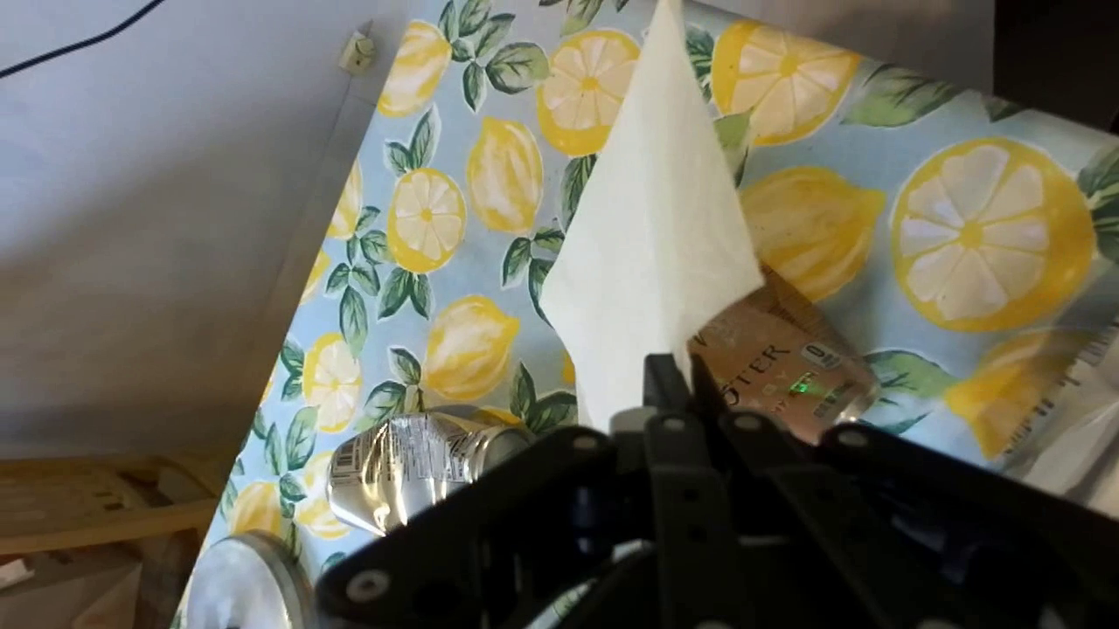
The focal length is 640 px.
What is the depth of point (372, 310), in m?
0.487
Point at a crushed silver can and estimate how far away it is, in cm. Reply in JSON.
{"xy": [417, 457], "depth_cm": 40.7}
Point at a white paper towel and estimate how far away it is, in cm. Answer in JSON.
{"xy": [654, 267], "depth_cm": 17.5}
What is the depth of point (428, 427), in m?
0.403
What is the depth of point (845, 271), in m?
0.301
